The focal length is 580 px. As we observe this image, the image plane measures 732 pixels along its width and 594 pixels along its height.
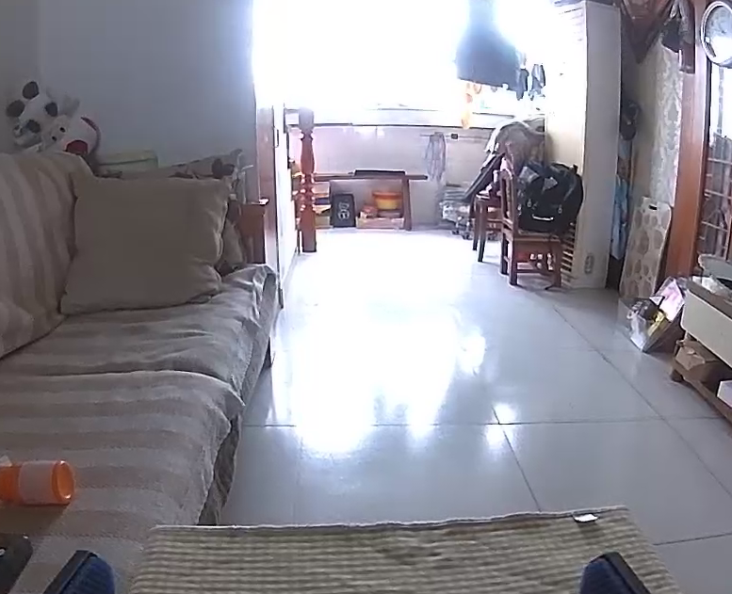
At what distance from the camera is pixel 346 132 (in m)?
4.651

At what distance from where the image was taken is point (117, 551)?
59.1 cm

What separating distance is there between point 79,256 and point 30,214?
233 mm

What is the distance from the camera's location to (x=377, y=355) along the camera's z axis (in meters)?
2.200

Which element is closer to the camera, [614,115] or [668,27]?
[668,27]

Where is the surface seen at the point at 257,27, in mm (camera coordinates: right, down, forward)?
(-383, -1009, 1954)

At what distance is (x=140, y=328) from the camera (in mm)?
1365

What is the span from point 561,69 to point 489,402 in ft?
7.534

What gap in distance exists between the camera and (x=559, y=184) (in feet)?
10.004

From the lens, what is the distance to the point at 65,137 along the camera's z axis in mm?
1804

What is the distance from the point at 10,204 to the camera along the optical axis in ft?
4.049

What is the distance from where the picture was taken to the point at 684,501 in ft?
4.252

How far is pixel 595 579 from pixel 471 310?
8.822ft

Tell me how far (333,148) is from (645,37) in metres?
2.663

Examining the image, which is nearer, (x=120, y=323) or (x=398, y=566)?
(x=398, y=566)

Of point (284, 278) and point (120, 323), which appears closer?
point (120, 323)

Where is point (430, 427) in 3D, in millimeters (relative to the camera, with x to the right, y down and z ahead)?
(191, 385, 1679)
